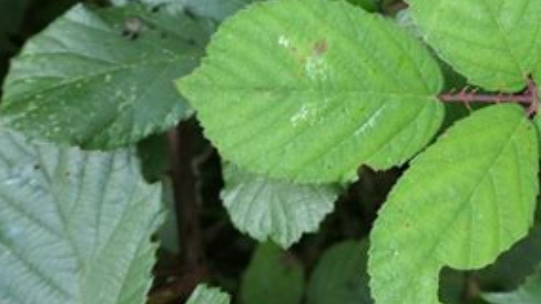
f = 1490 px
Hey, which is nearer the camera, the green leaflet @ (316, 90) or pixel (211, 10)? The green leaflet @ (316, 90)
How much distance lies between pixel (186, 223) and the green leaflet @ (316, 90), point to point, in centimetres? ~16.4cm
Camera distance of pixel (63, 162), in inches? ~18.6in
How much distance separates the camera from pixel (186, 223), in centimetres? ~54.5cm
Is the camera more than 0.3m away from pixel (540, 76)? Yes
